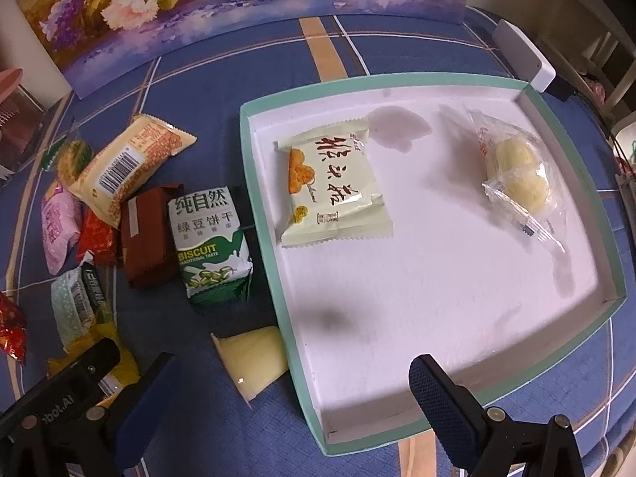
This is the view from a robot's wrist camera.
gripper opening for the green packet located at (212, 248) (centimetres): 4.1
the green packet located at (212, 248) depth estimate (centimetres): 15.1
